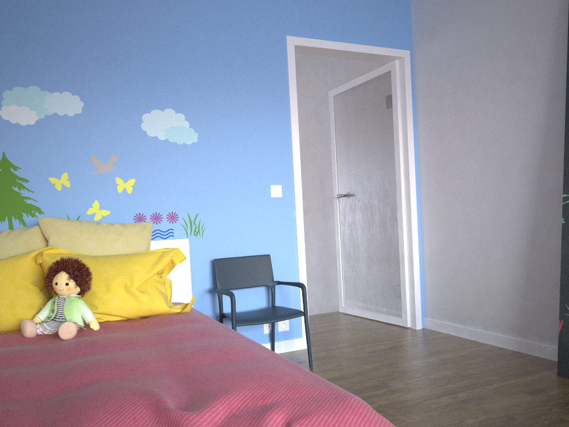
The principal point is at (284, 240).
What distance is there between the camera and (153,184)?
2.96 m

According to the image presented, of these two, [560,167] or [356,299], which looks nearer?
[560,167]

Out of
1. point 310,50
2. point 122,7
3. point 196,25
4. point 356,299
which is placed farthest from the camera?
point 356,299

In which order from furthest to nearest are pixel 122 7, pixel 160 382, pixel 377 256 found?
1. pixel 377 256
2. pixel 122 7
3. pixel 160 382

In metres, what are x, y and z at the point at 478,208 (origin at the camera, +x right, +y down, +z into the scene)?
(1.29, -0.21, 3.27)

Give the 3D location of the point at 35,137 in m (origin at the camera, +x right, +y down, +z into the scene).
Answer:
(-1.37, -0.57, 2.70)

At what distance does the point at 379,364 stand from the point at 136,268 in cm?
153

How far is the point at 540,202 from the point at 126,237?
2342 mm

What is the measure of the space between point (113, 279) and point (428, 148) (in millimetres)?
2513

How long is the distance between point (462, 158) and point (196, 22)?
1963 millimetres

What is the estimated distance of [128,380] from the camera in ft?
4.37

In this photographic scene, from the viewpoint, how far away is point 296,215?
335 centimetres

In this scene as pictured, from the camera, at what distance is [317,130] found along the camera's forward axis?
519cm

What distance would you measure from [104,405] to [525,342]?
8.71 ft

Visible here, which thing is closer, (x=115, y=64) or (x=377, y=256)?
(x=115, y=64)

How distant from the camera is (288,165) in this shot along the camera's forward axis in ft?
10.9

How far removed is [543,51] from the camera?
277 centimetres

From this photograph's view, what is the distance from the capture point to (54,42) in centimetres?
273

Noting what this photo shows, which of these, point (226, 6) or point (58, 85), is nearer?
point (58, 85)

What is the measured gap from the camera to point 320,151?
16.9 feet

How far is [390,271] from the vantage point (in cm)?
400

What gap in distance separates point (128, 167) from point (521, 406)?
240cm

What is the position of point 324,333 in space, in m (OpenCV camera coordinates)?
(0.31, 0.72, 3.81)
